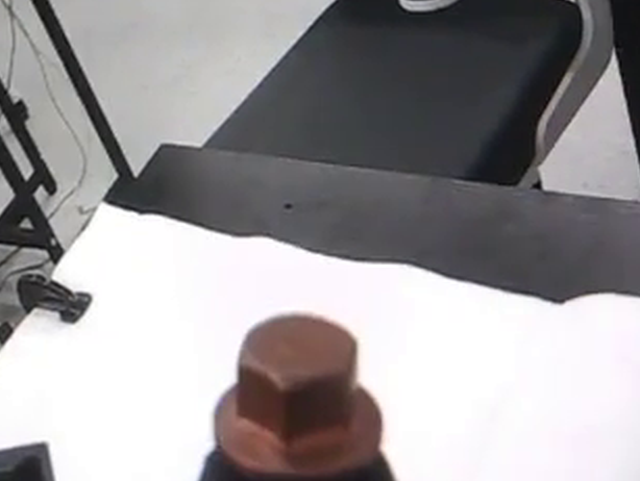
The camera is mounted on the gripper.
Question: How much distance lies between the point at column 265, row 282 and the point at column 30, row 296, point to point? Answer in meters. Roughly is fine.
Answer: approx 0.17 m

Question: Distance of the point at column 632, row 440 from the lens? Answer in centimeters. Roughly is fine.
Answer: I'd say 40 cm.

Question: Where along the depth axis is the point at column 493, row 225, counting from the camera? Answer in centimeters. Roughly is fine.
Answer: About 53 cm.

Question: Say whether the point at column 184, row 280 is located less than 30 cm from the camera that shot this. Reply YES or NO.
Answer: NO

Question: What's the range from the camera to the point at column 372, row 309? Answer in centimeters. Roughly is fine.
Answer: Around 51 cm.

